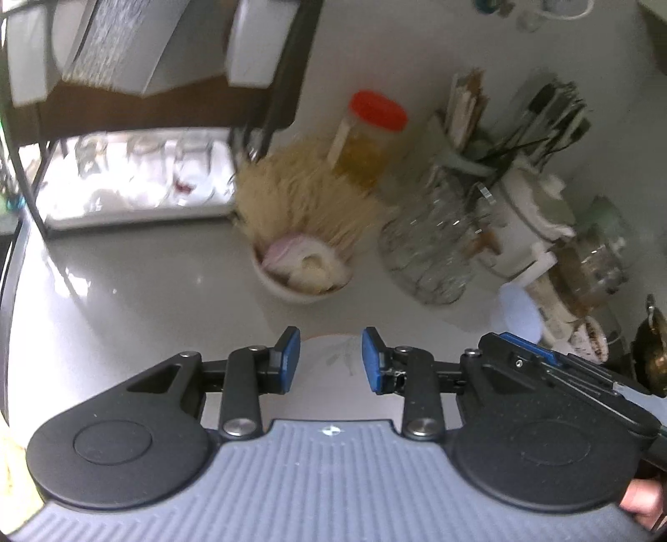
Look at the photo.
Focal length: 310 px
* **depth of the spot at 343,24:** 0.344 m
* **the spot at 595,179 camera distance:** 0.843 m
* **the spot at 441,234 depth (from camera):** 0.387 m
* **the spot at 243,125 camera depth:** 0.364 m
